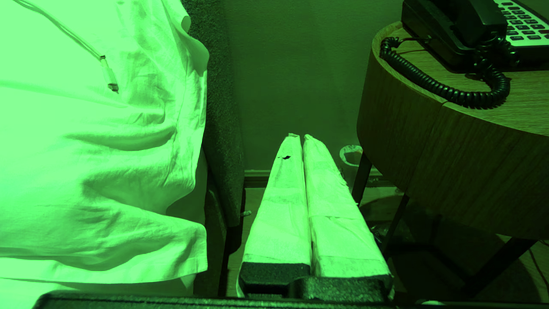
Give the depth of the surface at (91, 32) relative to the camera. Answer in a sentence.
The distance from the camera to the surface at (91, 32) is 30.6 cm.

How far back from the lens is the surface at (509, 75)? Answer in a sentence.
In camera coordinates, the surface at (509, 75) has a depth of 36.6 cm.

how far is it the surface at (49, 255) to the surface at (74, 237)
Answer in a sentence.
From the surface at (49, 255) to the surface at (74, 237) it is 2.3 cm.

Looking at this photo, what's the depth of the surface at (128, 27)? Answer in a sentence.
The camera is separated from the surface at (128, 27) by 33.6 cm.

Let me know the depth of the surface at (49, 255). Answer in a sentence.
The surface at (49, 255) appears at a camera distance of 21.2 cm.

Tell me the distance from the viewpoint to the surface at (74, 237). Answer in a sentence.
The estimated depth of the surface at (74, 237) from the camera is 21.5 cm.

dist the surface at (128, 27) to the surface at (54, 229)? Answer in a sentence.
The real-world distance between the surface at (128, 27) and the surface at (54, 229) is approximately 25.0 cm.

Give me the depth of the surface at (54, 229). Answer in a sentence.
The range from the camera to the surface at (54, 229) is 20.8 cm.

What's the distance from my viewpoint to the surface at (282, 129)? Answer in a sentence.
The distance between the lens and the surface at (282, 129) is 86.4 cm.

